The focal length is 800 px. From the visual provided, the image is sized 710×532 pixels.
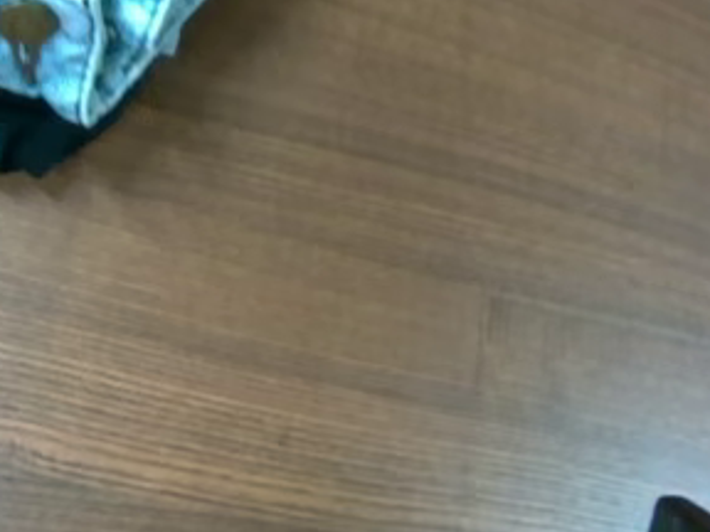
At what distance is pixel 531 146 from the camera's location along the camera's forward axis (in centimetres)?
36.2

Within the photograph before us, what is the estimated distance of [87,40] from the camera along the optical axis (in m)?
0.208

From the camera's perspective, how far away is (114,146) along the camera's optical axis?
0.930 feet

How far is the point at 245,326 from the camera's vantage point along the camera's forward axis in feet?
0.940

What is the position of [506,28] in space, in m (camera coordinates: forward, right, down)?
(0.374, 0.070, -0.111)

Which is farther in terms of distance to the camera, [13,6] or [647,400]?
[647,400]

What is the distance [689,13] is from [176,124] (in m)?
0.290

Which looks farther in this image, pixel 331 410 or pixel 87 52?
pixel 331 410

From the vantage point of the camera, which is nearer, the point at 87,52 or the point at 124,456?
the point at 87,52

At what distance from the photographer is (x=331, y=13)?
336 millimetres

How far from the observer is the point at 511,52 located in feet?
1.218

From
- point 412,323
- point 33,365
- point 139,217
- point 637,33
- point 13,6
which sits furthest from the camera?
point 637,33

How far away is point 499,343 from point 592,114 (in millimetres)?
128

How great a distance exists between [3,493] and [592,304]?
0.802 feet

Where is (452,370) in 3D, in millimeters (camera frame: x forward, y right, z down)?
(316, 38, 41)

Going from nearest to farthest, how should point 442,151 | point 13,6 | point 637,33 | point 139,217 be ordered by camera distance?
point 13,6
point 139,217
point 442,151
point 637,33

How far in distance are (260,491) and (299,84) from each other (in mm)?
158

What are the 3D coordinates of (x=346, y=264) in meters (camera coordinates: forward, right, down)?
(0.309, -0.004, -0.001)

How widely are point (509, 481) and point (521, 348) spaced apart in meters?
0.053

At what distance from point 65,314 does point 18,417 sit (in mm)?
36

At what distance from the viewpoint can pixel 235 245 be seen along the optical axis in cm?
29.3

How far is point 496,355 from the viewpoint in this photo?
327 mm

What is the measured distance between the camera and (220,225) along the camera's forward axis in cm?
29.2
